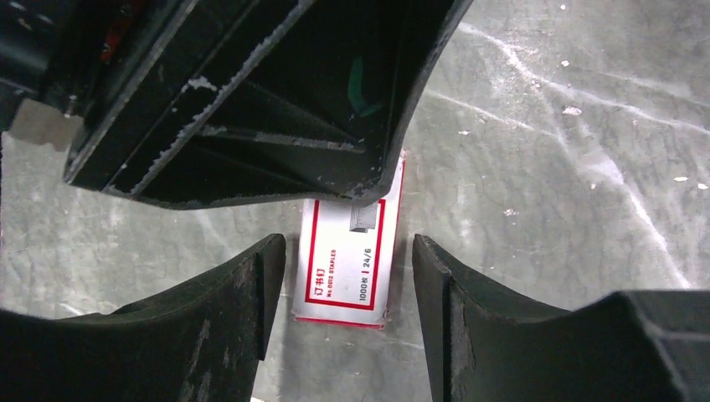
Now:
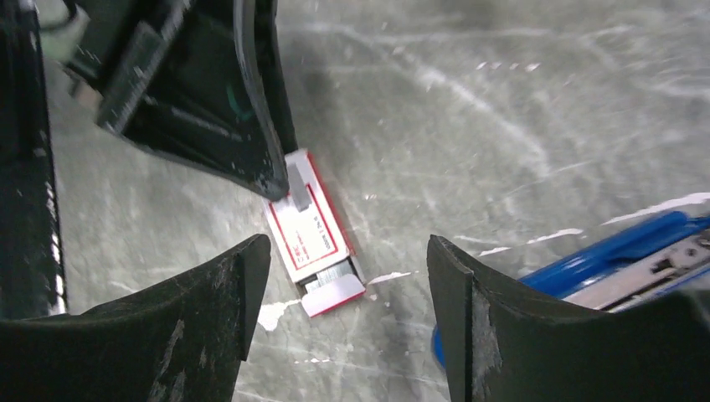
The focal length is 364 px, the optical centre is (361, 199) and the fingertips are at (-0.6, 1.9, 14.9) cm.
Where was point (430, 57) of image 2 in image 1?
[613, 139]
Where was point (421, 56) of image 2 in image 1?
[601, 134]
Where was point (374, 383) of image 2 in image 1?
out of view
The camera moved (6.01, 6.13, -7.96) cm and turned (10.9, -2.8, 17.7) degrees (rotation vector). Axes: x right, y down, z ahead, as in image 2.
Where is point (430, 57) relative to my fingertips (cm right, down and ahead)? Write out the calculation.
Match in image 1: (613, 139)
Lens distortion: small
Without the rotation = (613, 139) rotated by (-10.9, 2.8, -17.7) degrees = (611, 131)
Parallax in x = 611 - 430 = 181 px
Pixels from centre = 611 - 361 = 250 px
Depth = (focal length · move right - pixels from centre · move ahead) / parallax = (364 · 6.01 - 250 · (-7.96)) / 181 = (2187.64 - (-1990)) / 181 = 4177.64 / 181 = 23.1 cm
Right of the camera = (x - centre x) · depth / focal length = (430 - 361) · 23.1 / 364 = 4.4 cm
Down from the camera = (y - centre y) · depth / focal length = (57 - 199) · 23.1 / 364 = -9.0 cm
Offset = (right, down, depth) - fingertips = (4.4, -9.0, 23.1) - (-0.6, 1.9, 14.9) = (5.0, -10.9, 8.2) cm
Between the fingers? no
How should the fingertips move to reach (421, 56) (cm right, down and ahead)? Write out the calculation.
Match in image 1: (601, 134)
Lens distortion: small
Without the rotation = (601, 134) rotated by (-10.9, 2.8, -17.7) degrees = (597, 130)
Parallax in x = 597 - 421 = 176 px
Pixels from centre = 597 - 361 = 236 px
Depth = (focal length · move right - pixels from centre · move ahead) / parallax = (364 · 6.01 - 236 · (-7.96)) / 176 = (2187.64 - (-1878.56)) / 176 = 4066.2 / 176 = 23.1 cm
Right of the camera = (x - centre x) · depth / focal length = (421 - 361) · 23.1 / 364 = 3.8 cm
Down from the camera = (y - centre y) · depth / focal length = (56 - 199) · 23.1 / 364 = -9.1 cm
Offset = (right, down, depth) - fingertips = (3.8, -9.1, 23.1) - (-0.6, 1.9, 14.9) = (4.4, -11.0, 8.2) cm
Between the fingers? no
